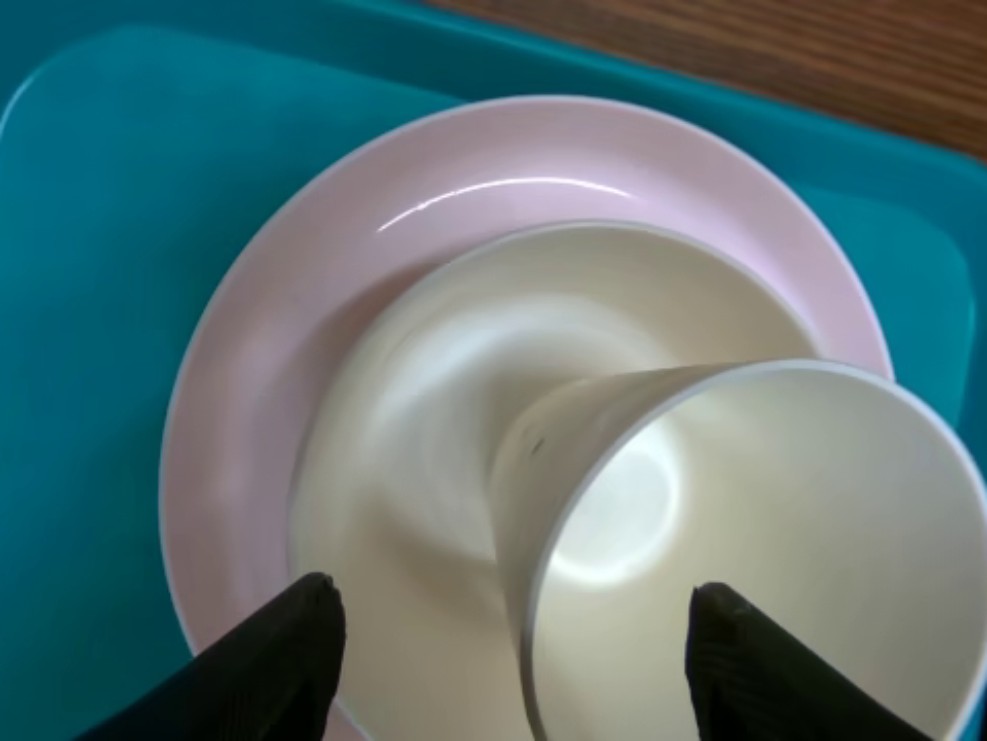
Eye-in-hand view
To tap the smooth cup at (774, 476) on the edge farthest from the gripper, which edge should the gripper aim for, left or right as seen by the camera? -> right
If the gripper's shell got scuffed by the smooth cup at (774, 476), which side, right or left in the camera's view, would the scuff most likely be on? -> right
